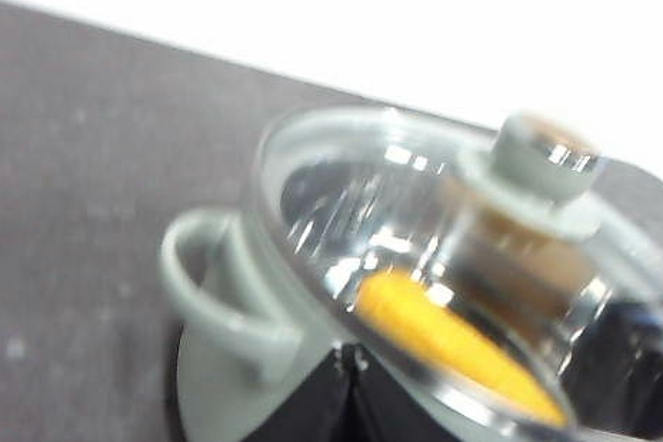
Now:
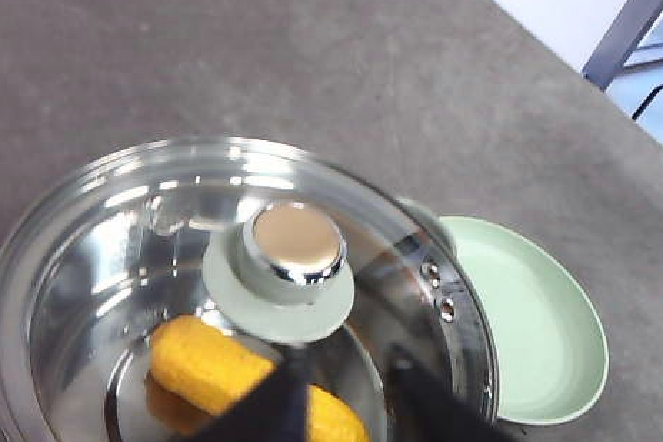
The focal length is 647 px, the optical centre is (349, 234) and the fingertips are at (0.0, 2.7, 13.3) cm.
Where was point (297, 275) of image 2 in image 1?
[559, 155]
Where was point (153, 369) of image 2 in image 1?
[361, 298]
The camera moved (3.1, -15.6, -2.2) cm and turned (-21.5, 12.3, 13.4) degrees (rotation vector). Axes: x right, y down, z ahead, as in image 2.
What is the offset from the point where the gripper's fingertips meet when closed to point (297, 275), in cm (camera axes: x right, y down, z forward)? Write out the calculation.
In image 1: (559, 155)
Lens distortion: small
Corrected for the turn = (559, 155) rotated by (21.5, -12.3, -13.4) degrees = (375, -142)
Shift in y = -142 − 275 = -417 px
Pixels from centre = -142 − 234 = -376 px
Depth = (focal length × move down − pixels from centre × move ahead) ÷ shift = (647 × (-15.6) − (-376) × (-2.2)) ÷ (-417) = (-10093.2 − 827.2) ÷ (-417) = -10920.4 ÷ (-417) = 26.2 cm
Right of the camera = (x − centre x) × depth ÷ focal length = (297 − 349) × 26.2 ÷ 647 = -2.1 cm
Down from the camera = (y − centre y) × depth ÷ focal length = (275 − 234) × 26.2 ÷ 647 = 1.7 cm
From the fingertips = (right, down, depth) − fingertips = (-2.1, 1.7, 26.2) − (0.0, 2.7, 13.3) = (-2.1, -1.0, 12.9) cm
If I closed now, would that point be between the fingertips? no
